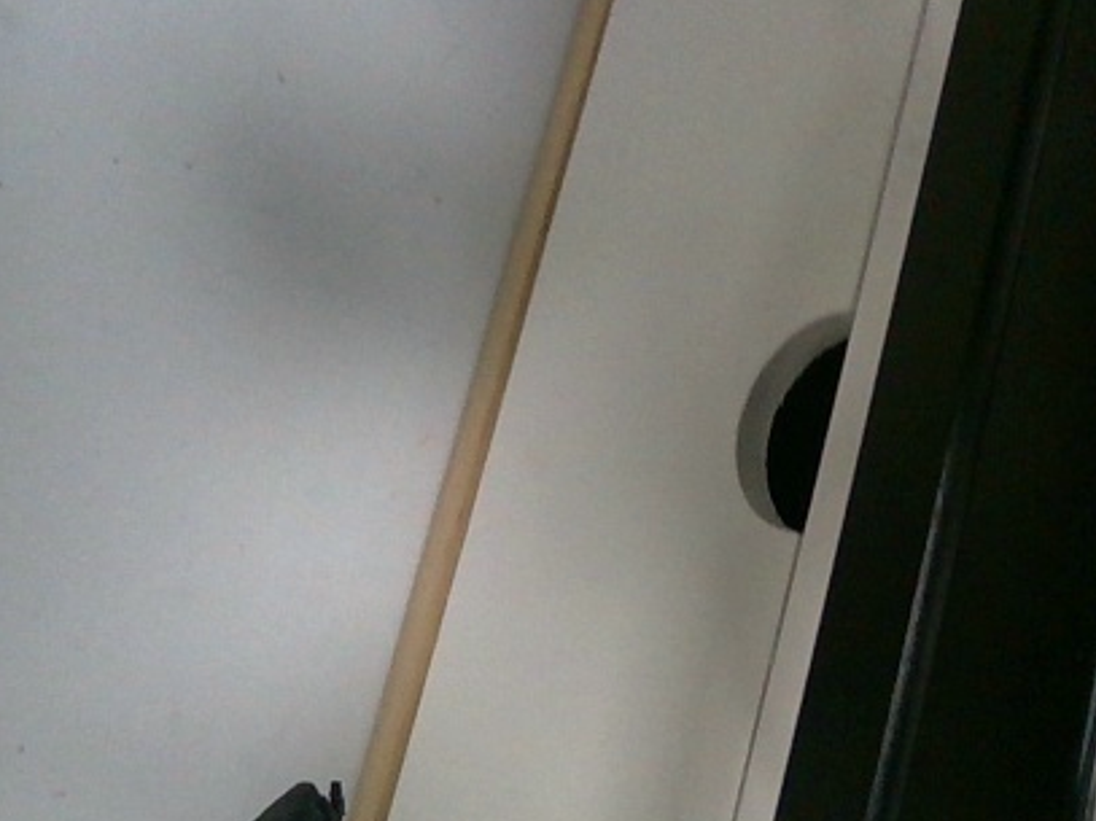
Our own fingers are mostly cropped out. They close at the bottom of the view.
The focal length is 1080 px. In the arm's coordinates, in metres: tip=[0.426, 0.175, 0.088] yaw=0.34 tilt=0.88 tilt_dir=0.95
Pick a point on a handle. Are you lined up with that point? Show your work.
Handle: at (992, 566)
Spot straight below the gripper: (100, 612)
Error right in the picture ≈ 0.040 m
Error up in the picture ≈ 0.020 m
Picture right, in the arm's axes = (cos(yaw), sin(yaw)) = (cos(0.34), sin(0.34)) = (0.943, 0.333)
Picture up, in the arm's axes = (-sin(yaw), cos(yaw)) = (-0.333, 0.943)
Move = error right × picture right + error up × picture up = 0.040 × (0.943, 0.333) + 0.020 × (-0.333, 0.943) = (0.031, 0.032) m
Goal = tip + move = (0.426, 0.175) + (0.031, 0.032) = (0.457, 0.207) m
Distance to move = √(0.031² + 0.032²) = 0.045 m
Lined up (within 0.02 m)? 0.045 ≥ 0.02, so no
